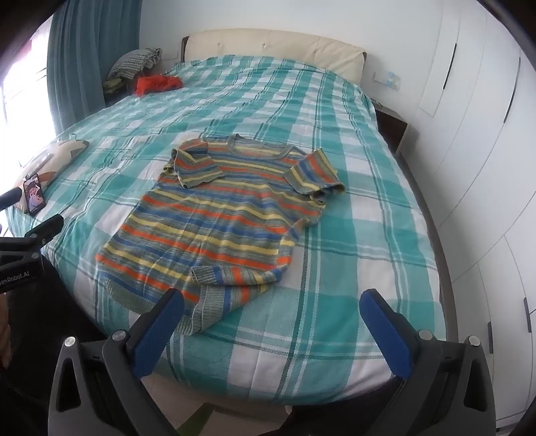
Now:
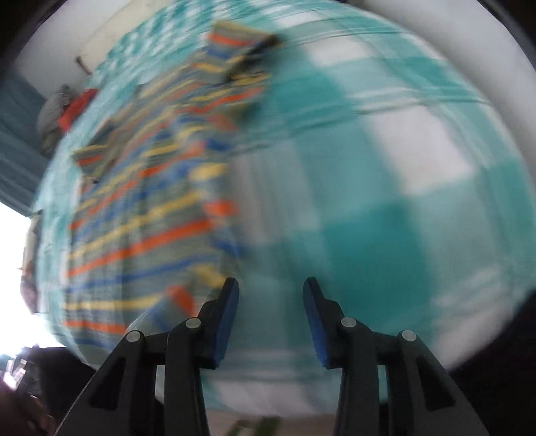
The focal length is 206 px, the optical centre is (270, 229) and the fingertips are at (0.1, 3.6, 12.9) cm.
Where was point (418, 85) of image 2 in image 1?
[393, 249]
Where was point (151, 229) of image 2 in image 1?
[234, 253]
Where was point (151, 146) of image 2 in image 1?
[247, 204]
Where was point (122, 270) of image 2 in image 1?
[201, 261]
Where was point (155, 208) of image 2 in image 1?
[243, 245]
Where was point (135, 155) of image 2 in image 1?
[230, 198]
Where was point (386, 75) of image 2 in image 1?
[379, 238]
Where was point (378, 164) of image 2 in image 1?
[351, 280]
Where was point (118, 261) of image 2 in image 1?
[199, 255]
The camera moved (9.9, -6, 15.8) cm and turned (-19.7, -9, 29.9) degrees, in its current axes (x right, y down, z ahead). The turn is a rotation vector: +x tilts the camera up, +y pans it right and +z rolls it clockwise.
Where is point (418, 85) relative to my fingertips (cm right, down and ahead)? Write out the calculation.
Same point in image 1: (393, 249)
Lens distortion: too large to triangulate
Depth ≈ 13.6 cm
Right of the camera ≈ 16.0 cm
Down from the camera ≈ -15.6 cm
Offset = (right, down, depth) - fingertips = (16.0, -15.6, 13.6) - (0.1, 3.6, 12.9) = (15.9, -19.2, 0.7) cm
Is that point where the fingertips would close? no
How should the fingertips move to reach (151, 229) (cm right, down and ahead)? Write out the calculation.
Same point in image 1: (234, 253)
Lens distortion: too large to triangulate
Depth ≈ 15.0 cm
Right of the camera ≈ -9.8 cm
Down from the camera ≈ 0.0 cm
Offset = (right, down, depth) - fingertips = (-9.8, 0.0, 15.0) - (0.1, 3.6, 12.9) = (-9.9, -3.6, 2.1) cm
Is that point where the fingertips would close? no
